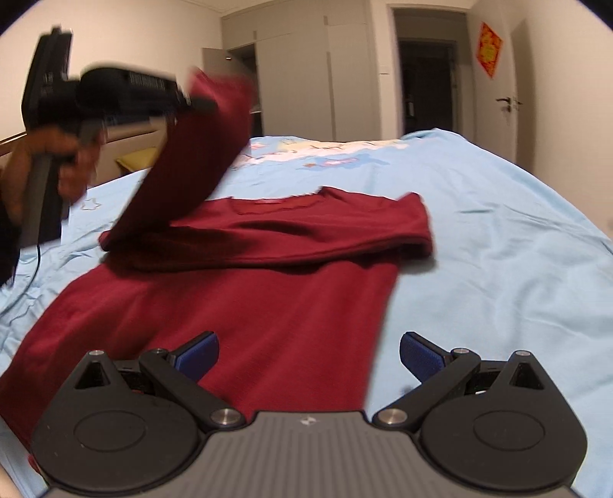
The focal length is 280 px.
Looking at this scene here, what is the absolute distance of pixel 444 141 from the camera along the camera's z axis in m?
1.023

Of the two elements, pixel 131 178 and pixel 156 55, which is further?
pixel 156 55

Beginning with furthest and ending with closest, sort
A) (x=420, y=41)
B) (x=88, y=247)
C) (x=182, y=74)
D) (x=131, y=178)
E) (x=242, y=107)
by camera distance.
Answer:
(x=420, y=41) → (x=182, y=74) → (x=131, y=178) → (x=88, y=247) → (x=242, y=107)

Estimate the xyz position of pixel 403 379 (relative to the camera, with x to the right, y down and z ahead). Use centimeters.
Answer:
(5.8, 7.1, 16.0)

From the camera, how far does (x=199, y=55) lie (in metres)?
2.298

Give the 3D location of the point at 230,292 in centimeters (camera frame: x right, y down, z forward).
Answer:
(-6.7, 2.3, 23.4)

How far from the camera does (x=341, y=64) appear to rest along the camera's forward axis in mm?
2342

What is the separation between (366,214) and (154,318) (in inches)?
11.03

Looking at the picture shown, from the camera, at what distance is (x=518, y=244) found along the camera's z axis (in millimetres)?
276

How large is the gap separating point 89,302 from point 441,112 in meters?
4.553

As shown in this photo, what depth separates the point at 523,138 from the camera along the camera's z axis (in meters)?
1.837

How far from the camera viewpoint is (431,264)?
26.8 cm

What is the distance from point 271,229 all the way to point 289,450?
316 mm

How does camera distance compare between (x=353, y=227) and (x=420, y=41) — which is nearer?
(x=353, y=227)

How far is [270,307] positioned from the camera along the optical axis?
224 mm

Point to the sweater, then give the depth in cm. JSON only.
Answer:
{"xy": [245, 302], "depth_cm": 22.5}

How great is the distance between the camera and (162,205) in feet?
0.939

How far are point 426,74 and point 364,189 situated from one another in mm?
4184
